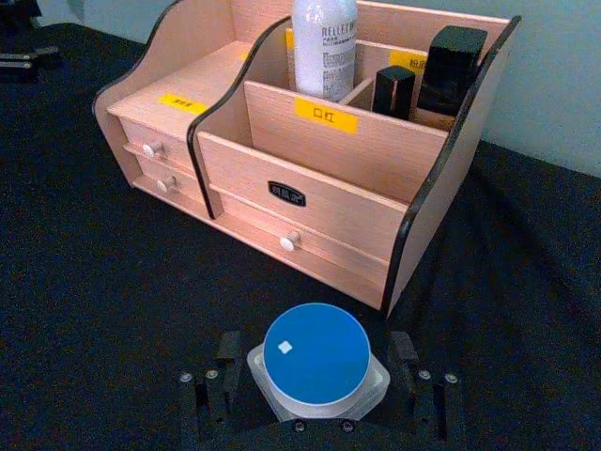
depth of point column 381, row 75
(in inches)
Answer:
That's 9.6 inches.
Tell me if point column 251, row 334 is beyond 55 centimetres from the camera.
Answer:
Nope.
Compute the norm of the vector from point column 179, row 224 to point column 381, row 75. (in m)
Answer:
0.207 metres
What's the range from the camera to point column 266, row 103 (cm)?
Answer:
Approximately 28.4 centimetres.
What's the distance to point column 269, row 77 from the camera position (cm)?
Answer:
30.9 centimetres or so.
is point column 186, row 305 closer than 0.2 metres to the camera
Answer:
Nope.
